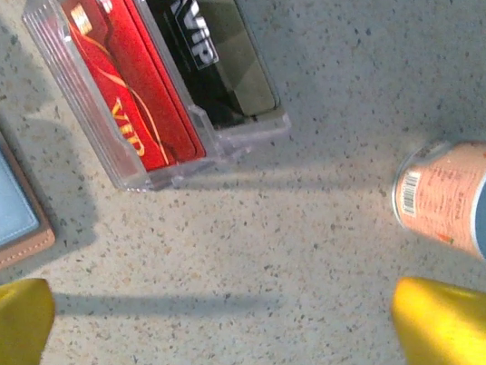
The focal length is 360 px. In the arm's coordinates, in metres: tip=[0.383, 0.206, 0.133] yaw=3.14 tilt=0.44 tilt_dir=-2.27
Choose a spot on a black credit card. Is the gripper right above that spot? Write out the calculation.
Black credit card: pixel (191, 2)
Spot straight below the gripper: (161, 199)
Offset right in the image ≈ 0.009 m
Offset up in the image ≈ 0.096 m
Image right, in the arm's axes = (cos(yaw), sin(yaw)) = (cos(3.14), sin(3.14)) = (-1.000, 0.002)
Image up, in the arm's axes = (-sin(yaw), cos(yaw)) = (-0.002, -1.000)
Move = offset right × image right + offset up × image up = 0.009 × (-1.000, 0.002) + 0.096 × (-0.002, -1.000) = (-0.009, -0.096) m
New position = tip + move = (0.383, 0.206) + (-0.009, -0.096) = (0.374, 0.110) m
Distance to move = √((-0.009)² + (-0.096)²) = 0.096 m
Lined up (within 0.02 m)? 0.096 ≥ 0.02, so no
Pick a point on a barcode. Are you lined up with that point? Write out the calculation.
Barcode: pixel (411, 179)
Spot straight below the gripper: (161, 199)
Offset right in the image ≈ 0.163 m
Offset up in the image ≈ 0.005 m
Image right, in the arm's axes = (cos(yaw), sin(yaw)) = (cos(3.14), sin(3.14)) = (-1.000, 0.002)
Image up, in the arm's axes = (-sin(yaw), cos(yaw)) = (-0.002, -1.000)
Move = offset right × image right + offset up × image up = 0.163 × (-1.000, 0.002) + 0.005 × (-0.002, -1.000) = (-0.163, -0.005) m
New position = tip + move = (0.383, 0.206) + (-0.163, -0.005) = (0.220, 0.201) m
Distance to move = √((-0.163)² + (-0.005)²) = 0.163 m
Lined up (within 0.02 m)? 0.163 ≥ 0.02, so no
